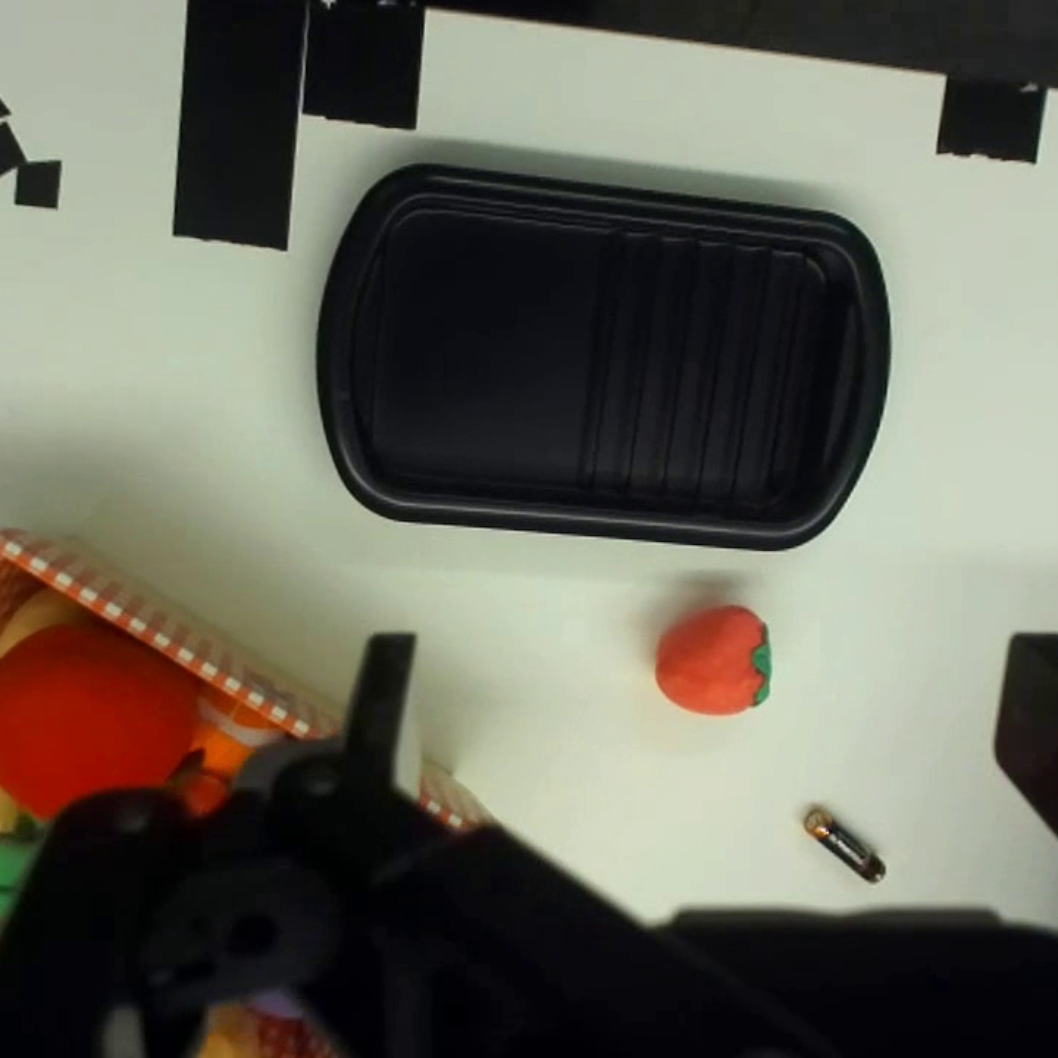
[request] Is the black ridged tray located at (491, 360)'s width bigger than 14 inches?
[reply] No.
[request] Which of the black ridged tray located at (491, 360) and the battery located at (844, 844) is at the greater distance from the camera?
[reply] The battery.
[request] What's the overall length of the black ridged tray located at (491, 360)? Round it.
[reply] 26 centimeters.
